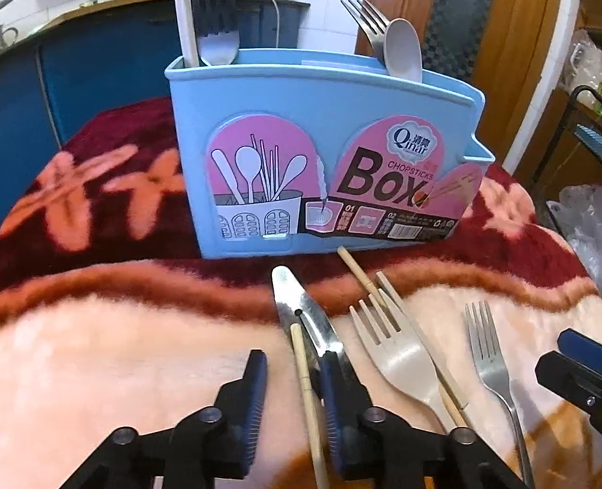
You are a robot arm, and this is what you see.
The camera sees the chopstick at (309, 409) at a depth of 11 cm.
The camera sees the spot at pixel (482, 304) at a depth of 16 cm.
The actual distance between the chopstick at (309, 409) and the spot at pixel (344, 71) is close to 14 cm.
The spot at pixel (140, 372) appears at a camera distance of 11 cm.
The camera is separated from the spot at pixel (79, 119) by 45 cm.
